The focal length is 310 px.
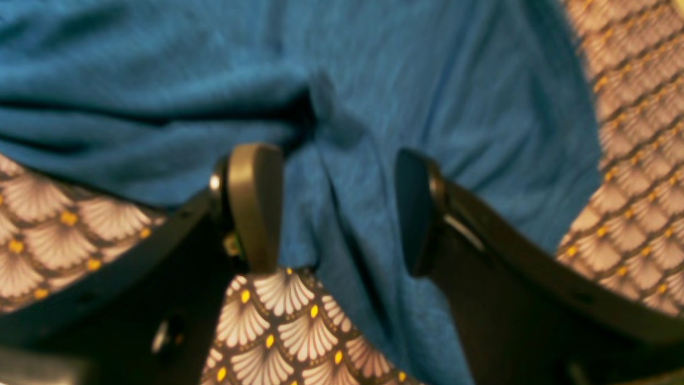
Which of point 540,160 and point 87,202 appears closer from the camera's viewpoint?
point 87,202

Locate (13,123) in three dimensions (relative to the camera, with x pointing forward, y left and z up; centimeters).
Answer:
(14.9, 16.7, 3.5)

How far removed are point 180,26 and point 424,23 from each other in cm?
14.7

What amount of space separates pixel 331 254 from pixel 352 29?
13.8 centimetres

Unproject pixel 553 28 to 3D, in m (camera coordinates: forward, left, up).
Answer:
(0.205, -0.142, 0.110)

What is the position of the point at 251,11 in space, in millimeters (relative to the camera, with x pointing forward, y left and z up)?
(179, 54, 107)

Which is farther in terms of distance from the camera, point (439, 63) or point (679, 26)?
point (679, 26)

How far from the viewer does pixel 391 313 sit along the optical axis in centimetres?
15.6

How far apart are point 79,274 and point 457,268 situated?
0.583ft

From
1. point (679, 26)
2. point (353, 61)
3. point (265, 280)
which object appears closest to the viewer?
point (265, 280)

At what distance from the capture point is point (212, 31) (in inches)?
6.82

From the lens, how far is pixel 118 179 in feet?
0.490

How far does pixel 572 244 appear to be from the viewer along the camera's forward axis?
198mm

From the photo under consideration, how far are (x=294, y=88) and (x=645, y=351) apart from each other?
13.8 cm

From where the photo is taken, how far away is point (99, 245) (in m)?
0.154

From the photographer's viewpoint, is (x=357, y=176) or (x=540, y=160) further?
(x=540, y=160)

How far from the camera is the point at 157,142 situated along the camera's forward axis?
5.73 inches

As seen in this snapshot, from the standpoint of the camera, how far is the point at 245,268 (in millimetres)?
91

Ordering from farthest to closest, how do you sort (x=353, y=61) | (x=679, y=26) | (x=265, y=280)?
(x=679, y=26) → (x=353, y=61) → (x=265, y=280)

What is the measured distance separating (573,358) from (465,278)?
0.029 meters

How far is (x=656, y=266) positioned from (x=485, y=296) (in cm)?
22.6

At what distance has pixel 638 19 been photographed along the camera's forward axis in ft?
0.763

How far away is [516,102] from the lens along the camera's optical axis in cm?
20.0
